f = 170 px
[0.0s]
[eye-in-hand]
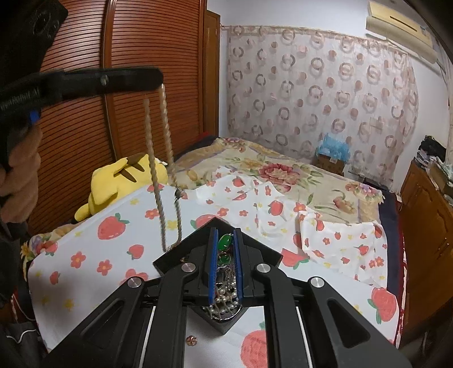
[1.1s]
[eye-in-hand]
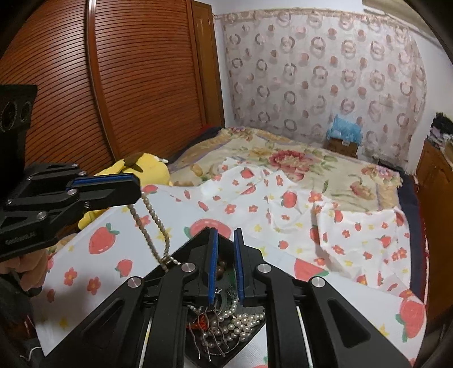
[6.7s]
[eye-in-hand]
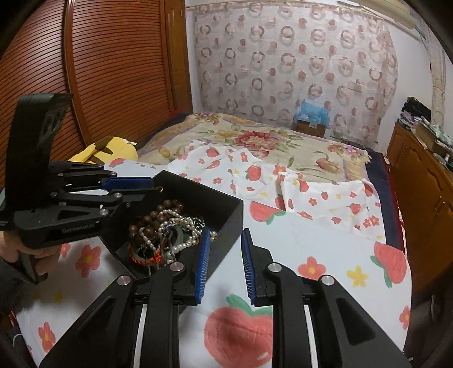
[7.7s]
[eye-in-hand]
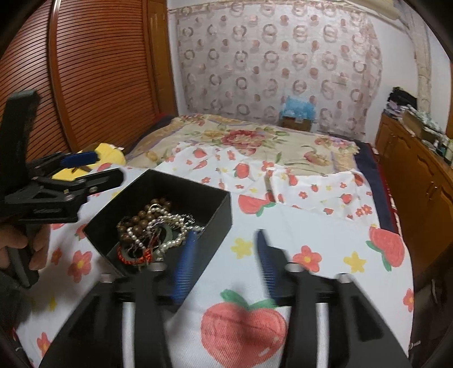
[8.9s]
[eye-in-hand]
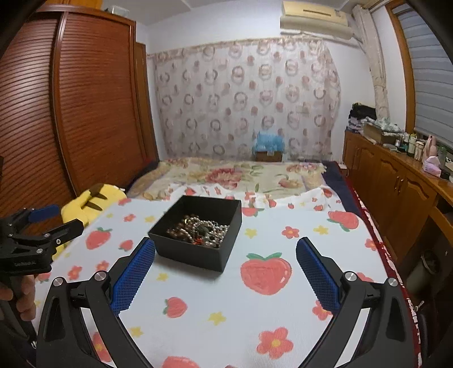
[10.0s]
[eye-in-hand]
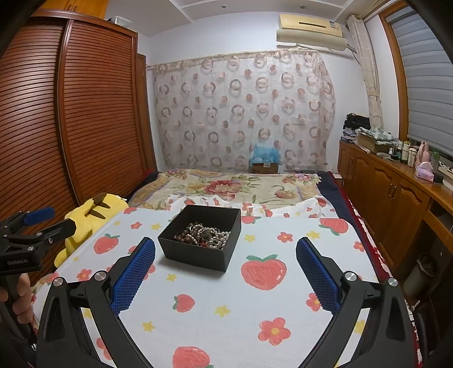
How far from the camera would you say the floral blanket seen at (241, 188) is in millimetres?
1266 mm
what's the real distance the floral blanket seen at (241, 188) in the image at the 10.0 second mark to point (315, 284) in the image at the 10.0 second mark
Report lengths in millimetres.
1196 mm
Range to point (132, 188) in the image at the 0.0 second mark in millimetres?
643 mm
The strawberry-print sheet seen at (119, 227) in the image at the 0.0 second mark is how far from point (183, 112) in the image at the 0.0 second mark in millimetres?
985 mm
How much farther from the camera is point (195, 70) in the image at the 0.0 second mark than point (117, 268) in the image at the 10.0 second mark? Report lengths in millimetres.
947 mm
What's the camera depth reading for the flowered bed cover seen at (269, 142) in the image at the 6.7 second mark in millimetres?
1025 mm
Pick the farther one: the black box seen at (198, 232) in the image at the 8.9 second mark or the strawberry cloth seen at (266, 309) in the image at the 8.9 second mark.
The black box
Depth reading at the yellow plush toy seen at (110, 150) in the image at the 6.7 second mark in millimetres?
593 mm
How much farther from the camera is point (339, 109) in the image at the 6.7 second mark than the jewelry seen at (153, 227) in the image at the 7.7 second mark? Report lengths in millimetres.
1202 mm
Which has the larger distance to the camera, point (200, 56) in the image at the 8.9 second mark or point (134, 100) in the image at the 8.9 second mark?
Point (200, 56) in the image at the 8.9 second mark
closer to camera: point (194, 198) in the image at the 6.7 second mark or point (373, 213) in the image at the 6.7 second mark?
Point (194, 198) in the image at the 6.7 second mark
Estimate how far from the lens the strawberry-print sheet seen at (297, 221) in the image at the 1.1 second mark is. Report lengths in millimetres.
583 mm
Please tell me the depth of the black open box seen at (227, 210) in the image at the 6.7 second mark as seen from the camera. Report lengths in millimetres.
194 mm
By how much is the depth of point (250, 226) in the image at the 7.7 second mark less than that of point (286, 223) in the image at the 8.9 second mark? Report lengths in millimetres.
123 mm
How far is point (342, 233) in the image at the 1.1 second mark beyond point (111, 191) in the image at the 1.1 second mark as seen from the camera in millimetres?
415 mm
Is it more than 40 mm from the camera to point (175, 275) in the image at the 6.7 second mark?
Yes
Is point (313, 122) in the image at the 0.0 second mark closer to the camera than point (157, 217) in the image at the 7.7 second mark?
No
